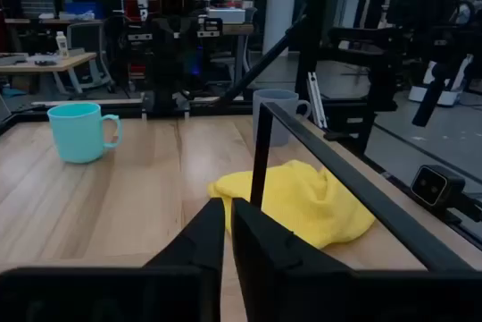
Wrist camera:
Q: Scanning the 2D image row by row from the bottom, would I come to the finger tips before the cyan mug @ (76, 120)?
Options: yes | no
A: yes
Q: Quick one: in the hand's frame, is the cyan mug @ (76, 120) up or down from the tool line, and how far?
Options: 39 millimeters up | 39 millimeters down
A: 39 millimeters down
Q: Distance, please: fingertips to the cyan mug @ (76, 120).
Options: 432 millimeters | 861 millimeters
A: 432 millimeters
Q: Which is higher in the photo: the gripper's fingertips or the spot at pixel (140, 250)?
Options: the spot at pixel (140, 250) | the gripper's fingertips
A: the gripper's fingertips
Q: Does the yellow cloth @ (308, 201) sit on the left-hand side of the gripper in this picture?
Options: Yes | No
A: No
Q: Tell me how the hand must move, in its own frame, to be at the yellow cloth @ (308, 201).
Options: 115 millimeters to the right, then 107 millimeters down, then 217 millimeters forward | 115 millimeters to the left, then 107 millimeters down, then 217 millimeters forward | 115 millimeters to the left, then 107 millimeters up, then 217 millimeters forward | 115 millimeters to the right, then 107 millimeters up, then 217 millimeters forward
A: 115 millimeters to the right, then 107 millimeters down, then 217 millimeters forward
